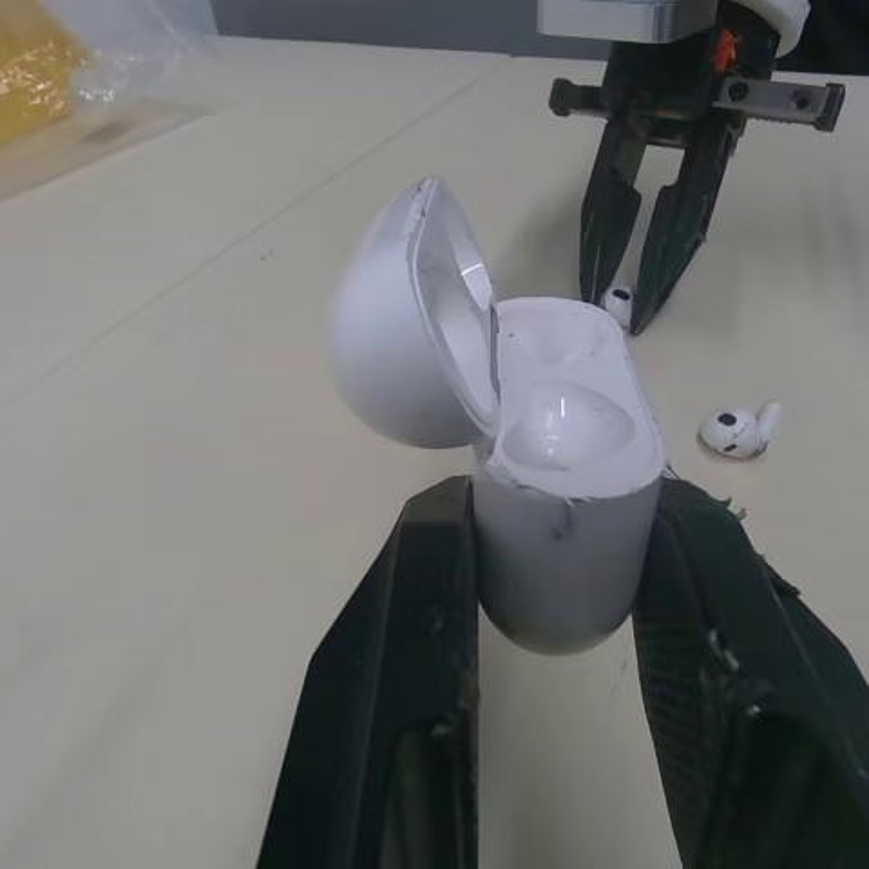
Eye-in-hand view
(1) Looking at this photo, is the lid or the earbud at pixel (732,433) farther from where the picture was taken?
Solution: the earbud
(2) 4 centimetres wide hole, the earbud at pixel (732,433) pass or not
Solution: yep
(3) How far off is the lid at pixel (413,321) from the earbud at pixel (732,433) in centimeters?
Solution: 17.3 centimetres
